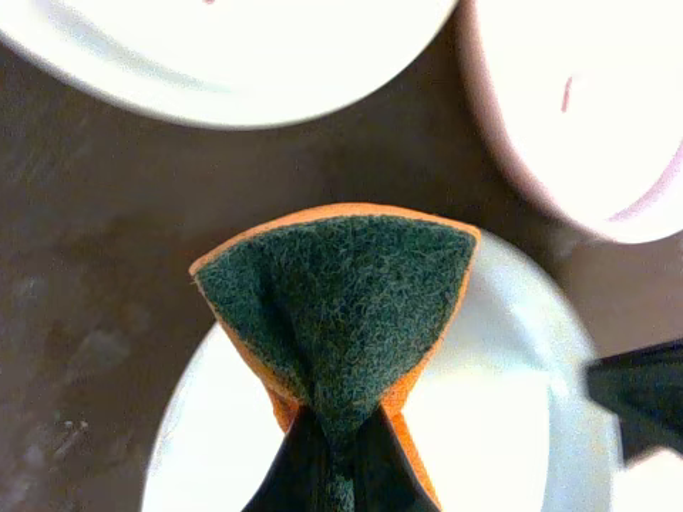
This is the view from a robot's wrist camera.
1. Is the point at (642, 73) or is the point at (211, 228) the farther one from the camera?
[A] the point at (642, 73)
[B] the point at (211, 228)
A
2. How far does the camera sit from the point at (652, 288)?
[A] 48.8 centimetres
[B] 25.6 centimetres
B
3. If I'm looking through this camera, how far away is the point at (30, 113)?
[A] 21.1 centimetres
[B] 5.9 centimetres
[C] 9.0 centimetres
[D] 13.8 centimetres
D
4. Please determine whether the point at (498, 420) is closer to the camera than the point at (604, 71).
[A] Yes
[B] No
A
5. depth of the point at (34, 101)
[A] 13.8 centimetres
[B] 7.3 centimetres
A
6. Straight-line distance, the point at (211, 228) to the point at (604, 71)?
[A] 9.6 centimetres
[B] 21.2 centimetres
B
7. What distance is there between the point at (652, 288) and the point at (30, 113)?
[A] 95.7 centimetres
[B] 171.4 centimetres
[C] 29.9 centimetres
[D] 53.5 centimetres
C
